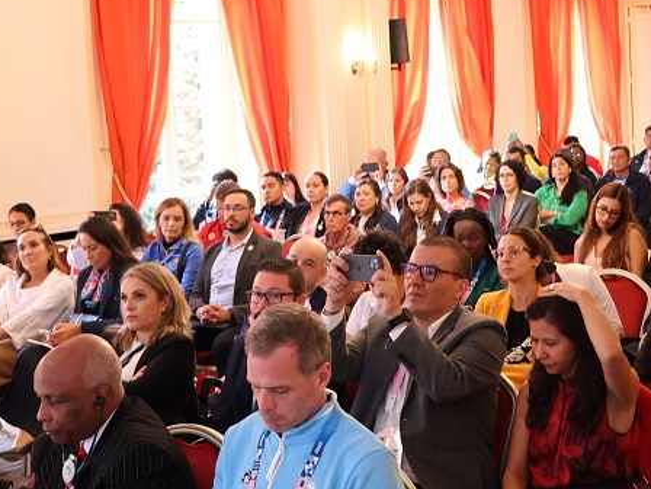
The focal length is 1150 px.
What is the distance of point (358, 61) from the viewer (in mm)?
10737

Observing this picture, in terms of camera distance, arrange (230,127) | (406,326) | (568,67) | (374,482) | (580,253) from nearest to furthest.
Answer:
(374,482)
(406,326)
(580,253)
(230,127)
(568,67)

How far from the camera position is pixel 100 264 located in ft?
19.2

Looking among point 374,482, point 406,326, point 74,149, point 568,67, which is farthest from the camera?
point 568,67

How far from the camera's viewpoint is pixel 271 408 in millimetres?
2400

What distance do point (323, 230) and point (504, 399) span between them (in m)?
4.57

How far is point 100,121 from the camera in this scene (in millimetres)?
9145

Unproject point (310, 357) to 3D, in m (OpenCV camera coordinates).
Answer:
(-0.03, 0.23, 2.42)

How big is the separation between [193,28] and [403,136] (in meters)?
2.50

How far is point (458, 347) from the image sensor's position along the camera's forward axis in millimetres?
3184

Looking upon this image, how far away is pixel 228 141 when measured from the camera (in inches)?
415

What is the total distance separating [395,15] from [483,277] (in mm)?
6959

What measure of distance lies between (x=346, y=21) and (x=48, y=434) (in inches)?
321

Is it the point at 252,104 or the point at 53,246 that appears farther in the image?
the point at 252,104

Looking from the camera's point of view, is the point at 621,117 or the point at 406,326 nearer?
the point at 406,326

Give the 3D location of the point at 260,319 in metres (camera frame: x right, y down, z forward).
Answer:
(-0.13, 0.16, 2.44)

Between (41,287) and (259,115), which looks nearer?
(41,287)

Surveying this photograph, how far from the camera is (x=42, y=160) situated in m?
8.72

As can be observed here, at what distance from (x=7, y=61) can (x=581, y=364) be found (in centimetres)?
645

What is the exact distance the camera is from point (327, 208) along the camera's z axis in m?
6.73

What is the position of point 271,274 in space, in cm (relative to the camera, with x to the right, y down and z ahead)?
(-18, 10, 392)

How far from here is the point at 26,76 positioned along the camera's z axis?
8.62 meters

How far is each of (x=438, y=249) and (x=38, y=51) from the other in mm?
6029
